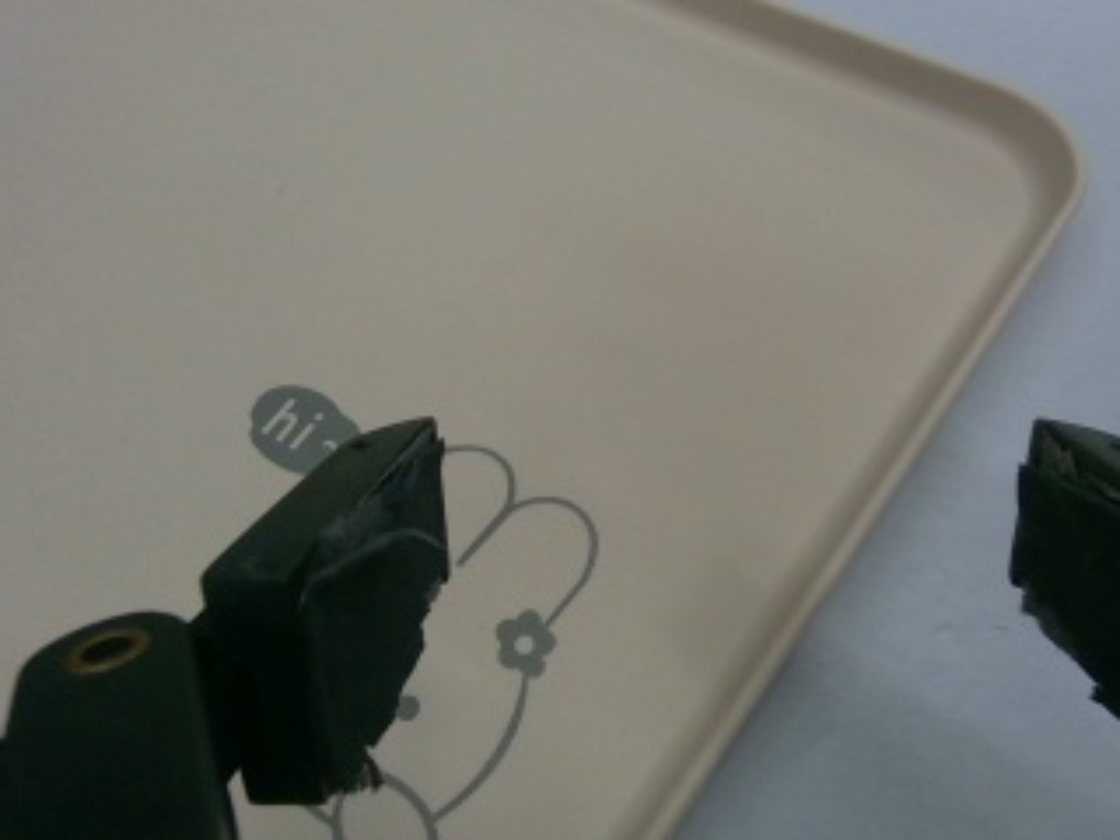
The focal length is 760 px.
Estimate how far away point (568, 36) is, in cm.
24.5
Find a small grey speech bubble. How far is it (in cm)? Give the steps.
Pixel: (299, 421)
Endpoints: (268, 456), (327, 396)
Apparent size = √((327 − 268)² + (456 − 396)²) = 84 px
Physical size ≈ 1.8 cm
Depth = focal length × physical size / apparent size = 760 × 1.8 / 84 = 16.3 cm
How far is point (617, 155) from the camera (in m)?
0.216
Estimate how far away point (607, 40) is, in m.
0.243
